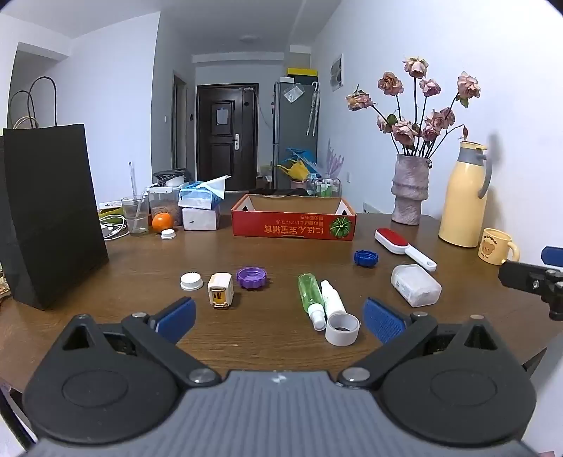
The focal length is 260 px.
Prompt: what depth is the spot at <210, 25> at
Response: 270 cm

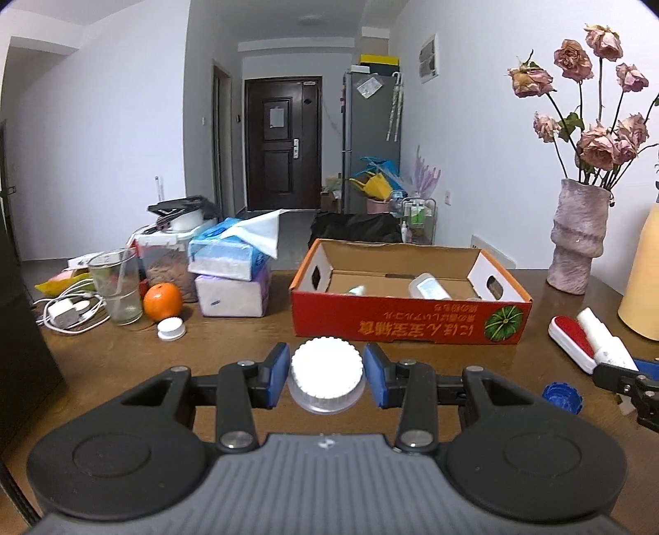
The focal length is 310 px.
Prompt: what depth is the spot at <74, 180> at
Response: 224 cm

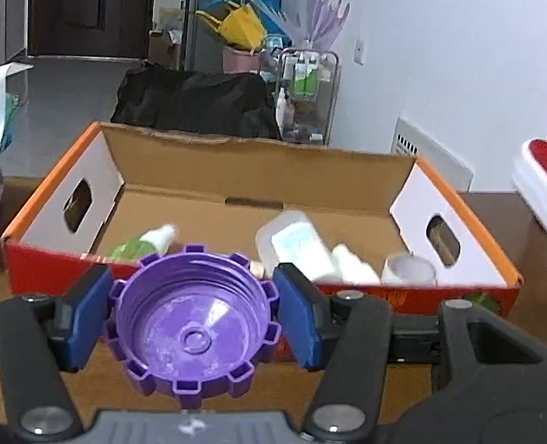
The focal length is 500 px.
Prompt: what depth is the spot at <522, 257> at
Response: 49 cm

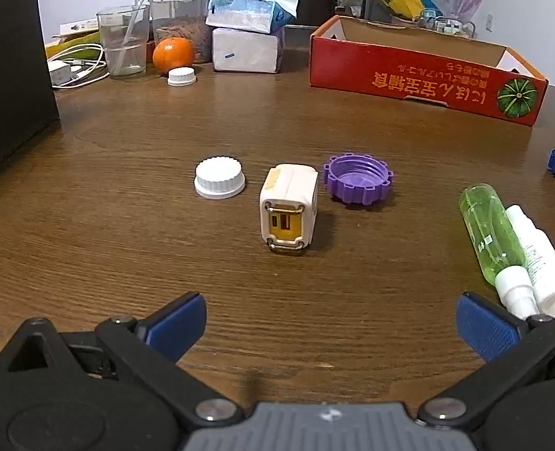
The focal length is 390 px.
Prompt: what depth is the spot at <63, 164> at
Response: 35 cm

